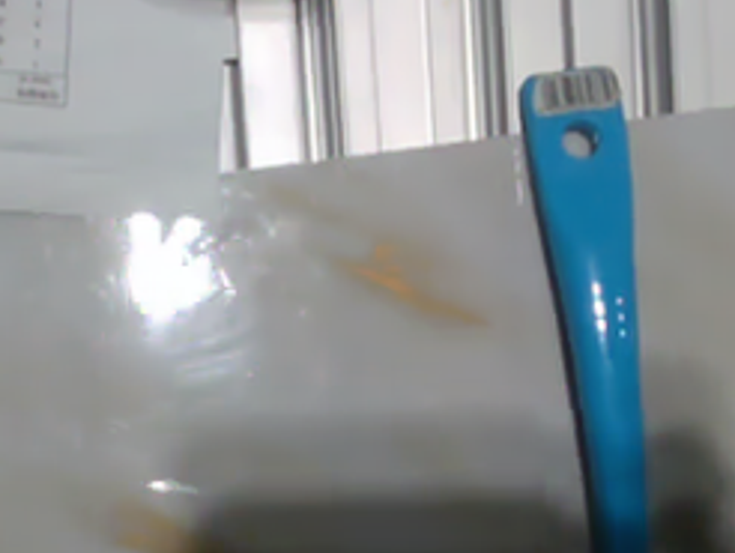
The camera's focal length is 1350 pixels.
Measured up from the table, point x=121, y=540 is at 0.0 centimeters.
